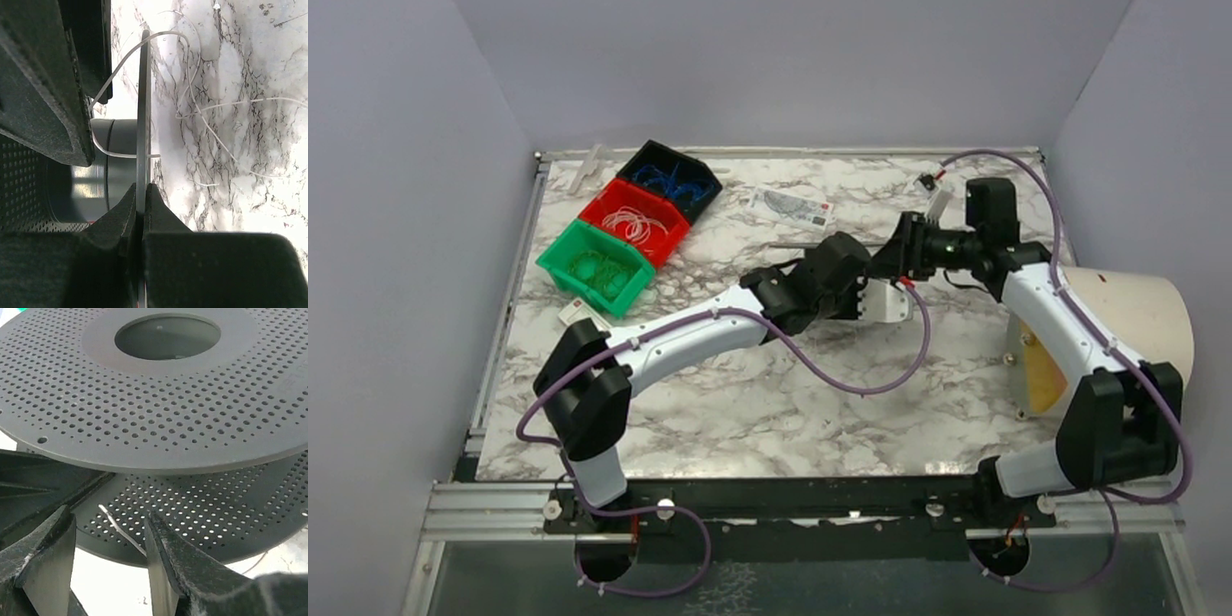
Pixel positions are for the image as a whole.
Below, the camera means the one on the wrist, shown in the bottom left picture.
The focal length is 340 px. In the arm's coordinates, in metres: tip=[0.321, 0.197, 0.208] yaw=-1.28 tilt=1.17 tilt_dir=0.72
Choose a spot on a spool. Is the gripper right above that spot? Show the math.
Spool: pixel (188, 393)
Going straight down, the gripper lands at: (275, 514)
Gap right in the picture ≈ 0.036 m, after correcting for the viewing angle (in raw pixels, the point is left of the landing spot)
Gap up in the picture ≈ 0.051 m
Picture right, in the arm's axes = (cos(yaw), sin(yaw)) = (cos(-1.28), sin(-1.28)) = (0.287, -0.958)
Picture up, in the arm's axes = (-sin(yaw), cos(yaw)) = (0.958, 0.287)
Move = gap right × picture right + gap up × picture up = 0.036 × (0.287, -0.958) + 0.051 × (0.958, 0.287) = (0.059, -0.020) m
New position = tip + move = (0.321, 0.197) + (0.059, -0.020) = (0.380, 0.177) m
Length of the move = √(0.059² + (-0.020)²) = 0.062 m
Lined up (within 0.02 m)? 0.062 ≥ 0.02, so no
